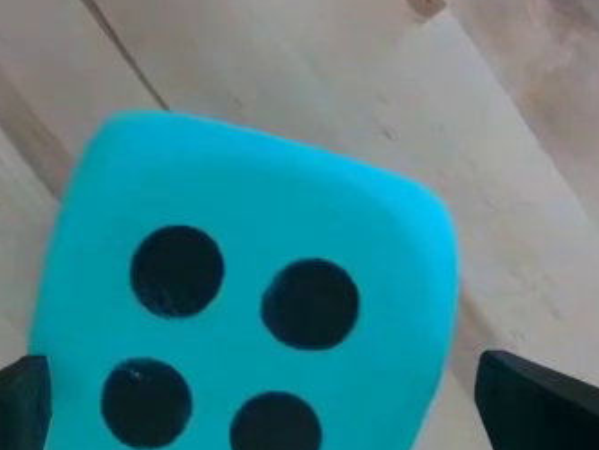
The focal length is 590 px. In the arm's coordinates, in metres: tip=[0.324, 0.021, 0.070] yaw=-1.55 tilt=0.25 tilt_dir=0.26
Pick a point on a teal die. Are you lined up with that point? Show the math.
Teal die: at (240, 333)
Going straight down, the gripper lands at: (282, 387)
Gap right in the image ≈ -0.008 m
Gap up in the image ≈ 0.010 m
Image right, in the arm's axes = (cos(yaw), sin(yaw)) = (cos(-1.55), sin(-1.55)) = (0.021, -1.000)
Image up, in the arm's axes = (-sin(yaw), cos(yaw)) = (1.000, 0.021)
Move = gap right × image right + gap up × image up = -0.008 × (0.021, -1.000) + 0.010 × (1.000, 0.021) = (0.010, 0.008) m
Target = tip + move = (0.324, 0.021) + (0.010, 0.008) = (0.334, 0.029) m
Length of the move = √(0.010² + 0.008²) = 0.013 m
Lined up (within 0.02 m)? 0.013 < 0.02, so yes
